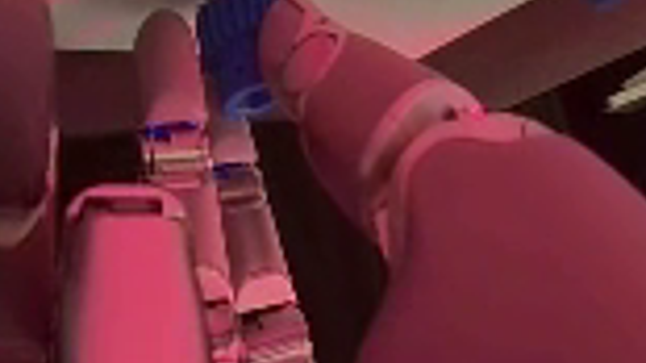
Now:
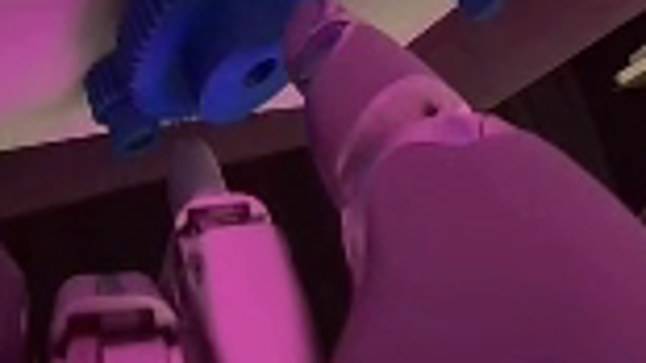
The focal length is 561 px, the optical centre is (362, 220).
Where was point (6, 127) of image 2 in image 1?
[79, 21]
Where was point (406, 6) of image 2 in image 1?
out of view
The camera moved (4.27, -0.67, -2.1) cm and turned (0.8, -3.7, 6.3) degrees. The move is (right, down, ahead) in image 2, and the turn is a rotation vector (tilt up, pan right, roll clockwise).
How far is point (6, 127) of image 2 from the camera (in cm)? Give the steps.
Same point in image 1: (79, 21)
Lens distortion: too large to triangulate
Estimated depth ≈ 14.6 cm
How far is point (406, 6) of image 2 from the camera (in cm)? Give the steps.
Same point in image 1: out of view, so can't triangulate
Estimated depth ≈ 22.5 cm
